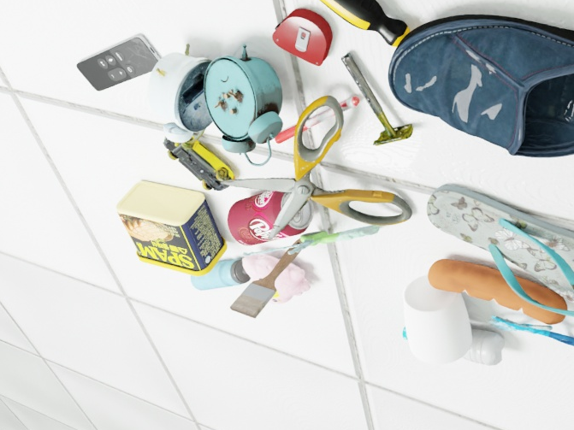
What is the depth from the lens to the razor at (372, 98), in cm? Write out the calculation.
Edges: (350, 52), (385, 144)
True size parallel to the image plane ≈ 10.0 cm
Apparent size = √((385 − 350)² + (144 − 52)²) = 98 px
Focal length ≈ 780 px
Distance from the camera = focal length × true size ÷ apparent size = 780 × 10.0 ÷ 98 = 79.6 cm
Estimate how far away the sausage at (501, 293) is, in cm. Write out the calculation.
Edges: (431, 266), (565, 308)
True size parallel to the image plane ≈ 16.4 cm
Apparent size = √((565 − 431)² + (308 − 266)²) = 140 px
Distance from the camera = focal length × true size ÷ apparent size = 780 × 16.4 ÷ 140 = 91.4 cm
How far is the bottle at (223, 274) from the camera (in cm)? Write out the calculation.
Edges: (190, 278), (244, 270)
True size parallel to the image plane ≈ 8.5 cm
Apparent size = √((244 − 190)² + (278 − 270)²) = 55 px
Distance from the camera = focal length × true size ÷ apparent size = 780 × 8.5 ÷ 55 = 120.5 cm
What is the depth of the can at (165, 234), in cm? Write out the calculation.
Edges: (123, 225), (217, 225)
True size parallel to the image plane ≈ 13.7 cm
Apparent size = 217 − 123 = 94 px
Distance from the camera = focal length × true size ÷ apparent size = 780 × 13.7 ÷ 94 = 113.7 cm
